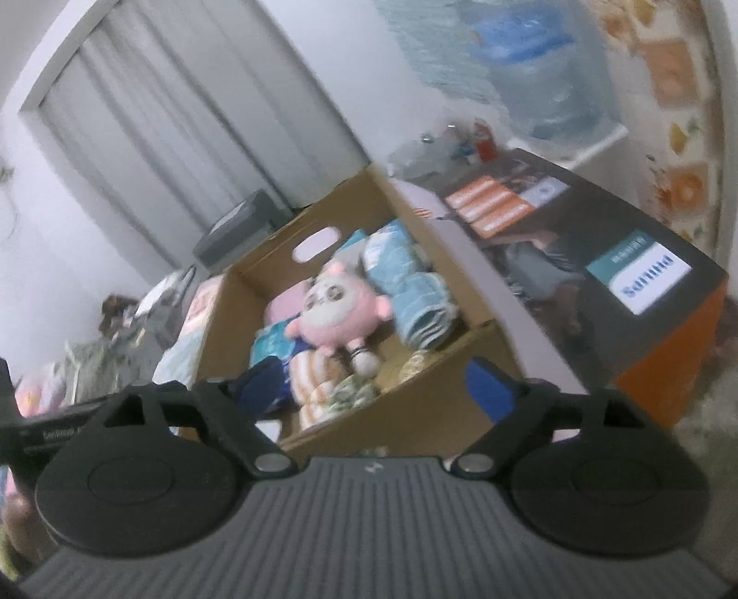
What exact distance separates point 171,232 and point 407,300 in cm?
290.3

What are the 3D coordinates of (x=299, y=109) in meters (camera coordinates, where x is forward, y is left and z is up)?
(2.190, 0.535, 1.218)

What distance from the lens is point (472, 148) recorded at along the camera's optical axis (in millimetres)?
1710

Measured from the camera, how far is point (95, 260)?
2298mm

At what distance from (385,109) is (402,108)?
0.11 m

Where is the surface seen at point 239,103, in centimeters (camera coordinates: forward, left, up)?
(209.6, 96.8, 127.3)

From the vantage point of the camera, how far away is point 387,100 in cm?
199.9

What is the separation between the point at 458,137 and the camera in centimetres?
180.7

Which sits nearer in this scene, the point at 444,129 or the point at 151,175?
the point at 444,129

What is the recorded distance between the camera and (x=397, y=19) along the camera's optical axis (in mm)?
1451

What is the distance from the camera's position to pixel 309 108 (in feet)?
7.21

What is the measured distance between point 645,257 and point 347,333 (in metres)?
0.36

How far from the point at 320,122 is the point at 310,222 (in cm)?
205.6

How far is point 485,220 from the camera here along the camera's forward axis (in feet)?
1.77

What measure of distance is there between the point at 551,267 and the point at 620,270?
0.09 meters

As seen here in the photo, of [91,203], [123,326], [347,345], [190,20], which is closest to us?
[347,345]

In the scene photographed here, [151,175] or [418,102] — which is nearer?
[418,102]

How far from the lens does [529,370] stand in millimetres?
314

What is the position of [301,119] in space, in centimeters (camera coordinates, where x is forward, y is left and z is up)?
(223.5, 52.2, 115.5)

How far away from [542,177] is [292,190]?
226.6 cm

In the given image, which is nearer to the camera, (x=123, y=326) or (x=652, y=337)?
(x=652, y=337)

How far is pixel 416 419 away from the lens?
204mm

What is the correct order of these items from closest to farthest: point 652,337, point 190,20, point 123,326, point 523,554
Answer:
1. point 523,554
2. point 652,337
3. point 123,326
4. point 190,20
